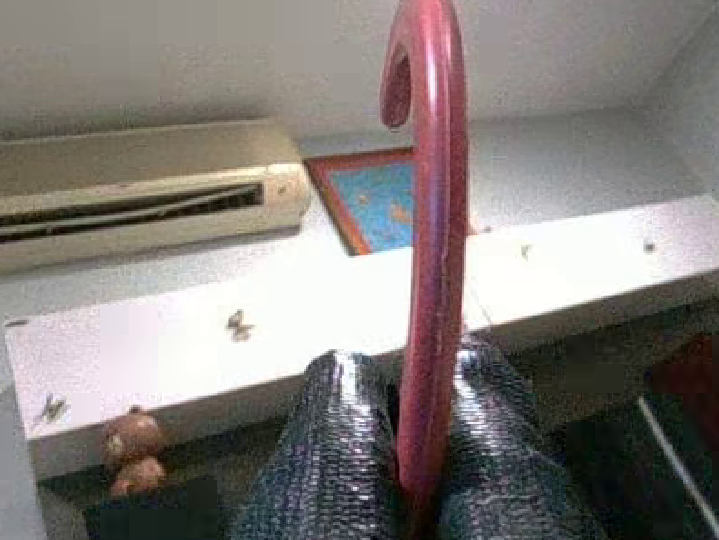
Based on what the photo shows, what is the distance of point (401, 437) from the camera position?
6.9 cm

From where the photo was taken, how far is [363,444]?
0.224 ft

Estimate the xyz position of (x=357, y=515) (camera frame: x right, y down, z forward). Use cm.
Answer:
(0.0, 2.1, 6.1)

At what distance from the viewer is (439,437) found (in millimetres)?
68

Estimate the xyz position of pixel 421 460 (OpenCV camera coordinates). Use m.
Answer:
(0.006, 0.018, 0.067)

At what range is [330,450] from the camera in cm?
6.7

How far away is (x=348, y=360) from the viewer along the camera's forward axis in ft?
0.275

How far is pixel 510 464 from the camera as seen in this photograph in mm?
66

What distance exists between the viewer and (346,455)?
0.219 ft

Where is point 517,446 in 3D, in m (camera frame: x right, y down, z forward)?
(0.015, 0.017, 0.070)

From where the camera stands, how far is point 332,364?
8.3cm

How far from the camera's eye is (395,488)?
65 millimetres
